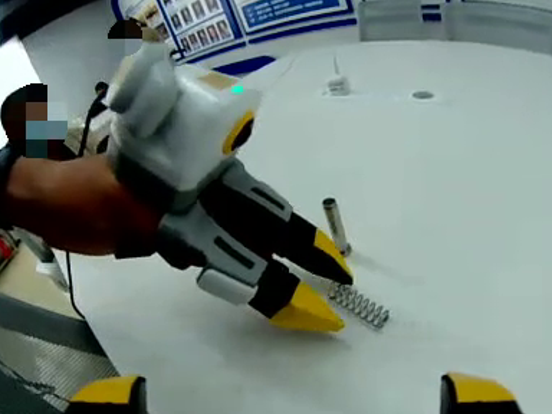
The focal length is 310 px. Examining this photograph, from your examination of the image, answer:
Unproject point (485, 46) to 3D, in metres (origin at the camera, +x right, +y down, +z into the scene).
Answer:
(0.650, -0.541, 0.699)

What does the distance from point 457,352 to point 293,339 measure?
0.398 ft

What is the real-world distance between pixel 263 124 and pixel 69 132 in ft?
2.398

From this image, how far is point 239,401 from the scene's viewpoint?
0.605 feet

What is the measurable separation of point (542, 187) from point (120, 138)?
376 mm

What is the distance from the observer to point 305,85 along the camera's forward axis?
70.3 cm

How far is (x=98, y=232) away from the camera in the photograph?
16.2cm

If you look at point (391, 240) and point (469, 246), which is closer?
point (469, 246)

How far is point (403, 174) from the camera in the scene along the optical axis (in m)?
0.322

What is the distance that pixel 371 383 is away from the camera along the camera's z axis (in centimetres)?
16.6

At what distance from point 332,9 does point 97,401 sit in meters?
2.593

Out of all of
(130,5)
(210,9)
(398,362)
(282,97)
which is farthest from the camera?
(130,5)

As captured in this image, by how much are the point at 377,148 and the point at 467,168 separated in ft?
0.409

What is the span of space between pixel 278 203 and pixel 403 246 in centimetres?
11.8

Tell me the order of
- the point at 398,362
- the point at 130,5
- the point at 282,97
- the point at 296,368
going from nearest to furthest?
the point at 398,362
the point at 296,368
the point at 282,97
the point at 130,5

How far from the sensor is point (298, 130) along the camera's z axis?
1.647ft

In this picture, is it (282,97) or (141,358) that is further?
(282,97)

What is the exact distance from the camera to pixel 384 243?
25.6 centimetres

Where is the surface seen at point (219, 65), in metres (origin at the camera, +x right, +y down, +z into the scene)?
(-0.662, -1.633, 3.172)

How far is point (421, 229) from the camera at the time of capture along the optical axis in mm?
253

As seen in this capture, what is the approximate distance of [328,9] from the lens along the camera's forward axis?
6.658 feet

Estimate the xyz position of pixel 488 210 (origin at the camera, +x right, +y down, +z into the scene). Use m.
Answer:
(0.203, -0.002, 0.240)

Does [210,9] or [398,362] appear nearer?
[398,362]
